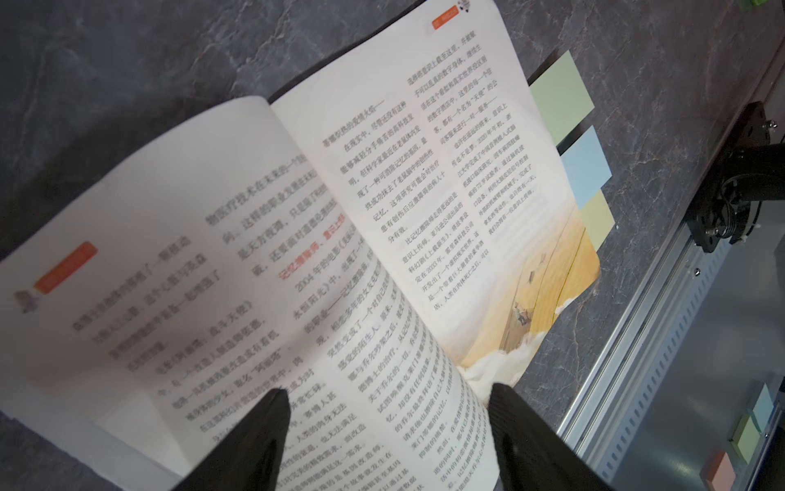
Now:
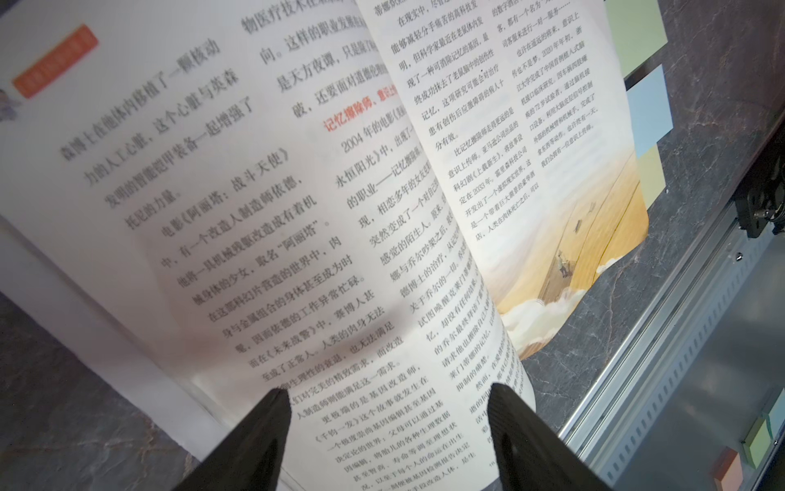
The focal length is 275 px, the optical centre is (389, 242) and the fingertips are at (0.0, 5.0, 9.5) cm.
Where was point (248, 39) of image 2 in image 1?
[212, 229]
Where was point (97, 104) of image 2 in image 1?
[98, 291]
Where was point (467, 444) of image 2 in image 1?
out of view
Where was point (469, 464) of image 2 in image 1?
out of view
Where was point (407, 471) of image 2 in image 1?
out of view
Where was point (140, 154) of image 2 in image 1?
[135, 319]
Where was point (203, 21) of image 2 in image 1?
[176, 224]
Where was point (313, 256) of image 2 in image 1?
[281, 374]
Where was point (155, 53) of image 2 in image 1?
[141, 251]
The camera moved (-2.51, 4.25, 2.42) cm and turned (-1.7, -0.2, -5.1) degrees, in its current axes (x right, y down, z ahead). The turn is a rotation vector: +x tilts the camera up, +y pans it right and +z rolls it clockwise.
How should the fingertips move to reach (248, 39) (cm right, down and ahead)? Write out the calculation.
Same point in image 1: (212, 229)
Lens distortion: small
With the camera's turn undone = (212, 229) rotated by (1.7, 0.2, 5.1) degrees = (215, 205)
Disparity in y = 205 − 39 = 166 px
Pixels from centre = 205 − 242 = -37 px
Depth = (focal length × move down − pixels from centre × move ahead) ÷ disparity = (275 × 4.25 − (-37) × 2.42) ÷ 166 = (1168.75 − (-89.54)) ÷ 166 = 1258.29 ÷ 166 = 7.6 cm
Right of the camera ≈ -3.9 cm
Down from the camera ≈ -5.3 cm
Offset = (right, down, depth) − fingertips = (-3.9, -5.3, 7.6) − (0.0, 5.0, 9.5) = (-3.9, -10.3, -1.9) cm
Is that point where the fingertips would close? no
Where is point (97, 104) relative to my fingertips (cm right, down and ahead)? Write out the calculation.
Same point in image 1: (98, 291)
Lens distortion: small, but non-square pixels can throw off triangulation
Estimated depth ≈ 8.1 cm
Right of the camera ≈ -8.7 cm
Down from the camera ≈ -3.8 cm
Offset = (right, down, depth) − fingertips = (-8.7, -3.8, 8.1) − (0.0, 5.0, 9.5) = (-8.7, -8.8, -1.4) cm
Is that point where the fingertips would close? no
